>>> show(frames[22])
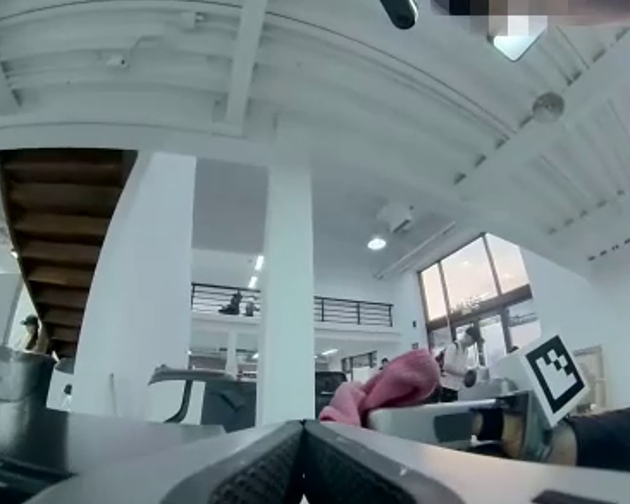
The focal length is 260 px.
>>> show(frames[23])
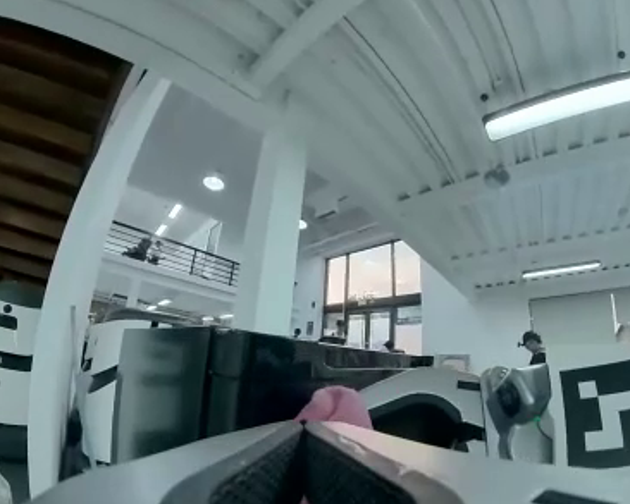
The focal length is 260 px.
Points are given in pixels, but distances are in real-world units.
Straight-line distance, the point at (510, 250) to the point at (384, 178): 8.6 ft.
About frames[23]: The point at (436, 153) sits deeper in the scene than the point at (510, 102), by 2.1 ft.
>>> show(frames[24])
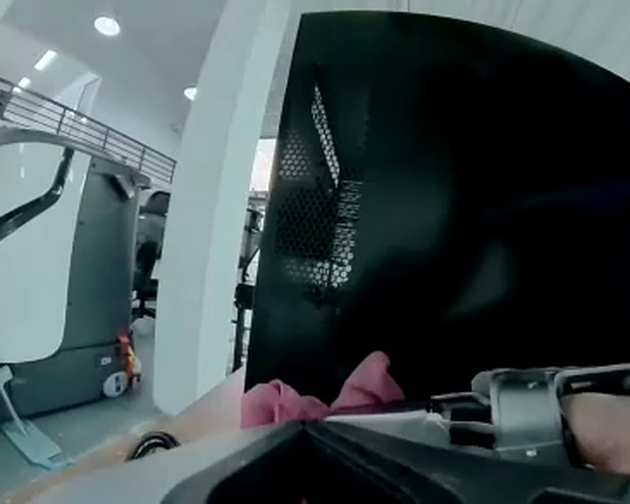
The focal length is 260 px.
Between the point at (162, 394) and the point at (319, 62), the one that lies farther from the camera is the point at (162, 394).
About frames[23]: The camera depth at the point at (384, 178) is 8.6 ft.
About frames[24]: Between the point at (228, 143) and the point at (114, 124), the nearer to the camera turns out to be the point at (228, 143).
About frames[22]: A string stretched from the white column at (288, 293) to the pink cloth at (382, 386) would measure 3.3 ft.
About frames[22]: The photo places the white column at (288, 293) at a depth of 3.8 ft.
